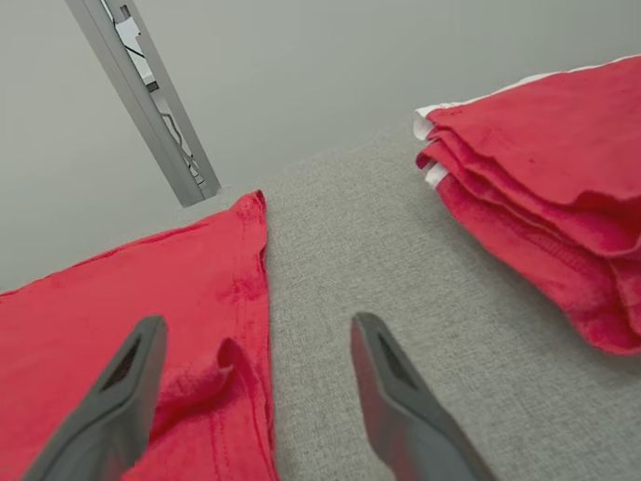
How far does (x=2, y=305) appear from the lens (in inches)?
12.44

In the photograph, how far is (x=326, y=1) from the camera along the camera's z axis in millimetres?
560

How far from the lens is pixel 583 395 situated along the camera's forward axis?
0.511ft

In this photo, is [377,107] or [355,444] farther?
[377,107]

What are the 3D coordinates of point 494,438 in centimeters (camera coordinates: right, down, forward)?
(5.4, 6.2, 15.1)

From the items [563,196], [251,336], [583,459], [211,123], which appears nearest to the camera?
[583,459]

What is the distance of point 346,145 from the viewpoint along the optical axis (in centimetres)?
37.7

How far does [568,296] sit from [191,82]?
0.535 meters

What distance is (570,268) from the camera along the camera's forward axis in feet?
0.526

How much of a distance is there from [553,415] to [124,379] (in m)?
0.134

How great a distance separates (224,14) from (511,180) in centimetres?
47.2

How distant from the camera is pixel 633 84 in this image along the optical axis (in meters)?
0.240

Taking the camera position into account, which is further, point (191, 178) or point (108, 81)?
point (191, 178)

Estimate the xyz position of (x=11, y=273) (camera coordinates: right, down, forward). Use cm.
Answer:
(-47.3, 5.1, 63.7)

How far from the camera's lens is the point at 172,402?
6.65 inches

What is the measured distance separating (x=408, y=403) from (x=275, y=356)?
12.3cm

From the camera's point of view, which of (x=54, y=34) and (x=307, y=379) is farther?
(x=54, y=34)

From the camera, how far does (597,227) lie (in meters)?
0.155

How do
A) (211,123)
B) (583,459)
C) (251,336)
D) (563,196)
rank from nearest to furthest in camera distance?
(583,459), (563,196), (251,336), (211,123)

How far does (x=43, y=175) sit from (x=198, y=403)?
548 mm

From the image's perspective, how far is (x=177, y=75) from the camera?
56.8cm

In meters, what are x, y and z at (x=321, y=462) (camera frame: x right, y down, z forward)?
(0.000, 0.076, 0.156)

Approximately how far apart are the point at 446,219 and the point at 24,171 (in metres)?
0.575
